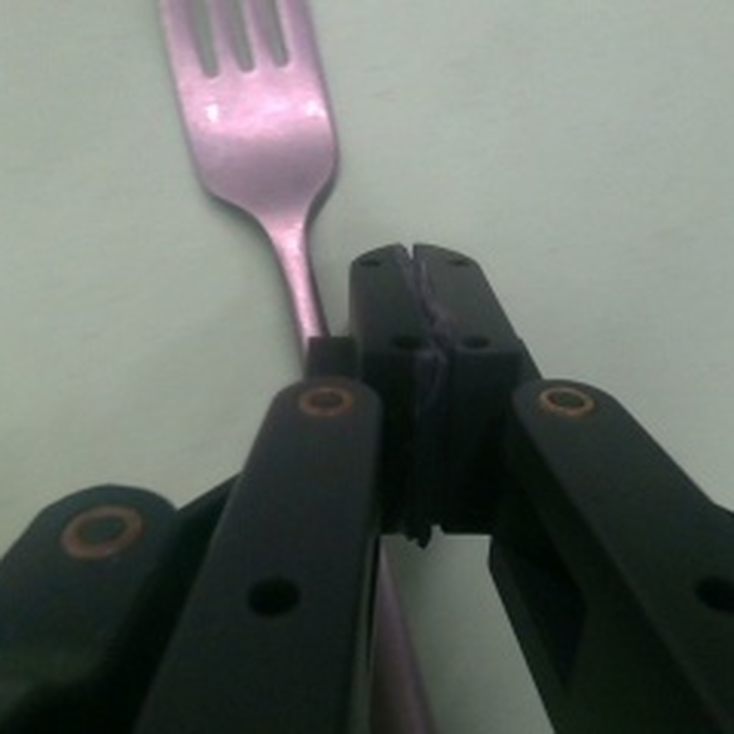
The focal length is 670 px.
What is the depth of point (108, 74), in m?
0.104
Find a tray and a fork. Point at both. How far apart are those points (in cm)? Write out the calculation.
Tray: at (708, 185), depth ≈ 11.8 cm
Fork: at (261, 123), depth ≈ 10.6 cm
Gap across the image ≈ 7.8 cm
Depth gap = 11.8 - 10.6 = 1.2 cm
Total distance = √(gap across the image² + depth gap²) = √(7.8² + 1.2²) = 7.9 cm
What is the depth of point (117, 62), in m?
0.104
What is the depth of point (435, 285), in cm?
9.4
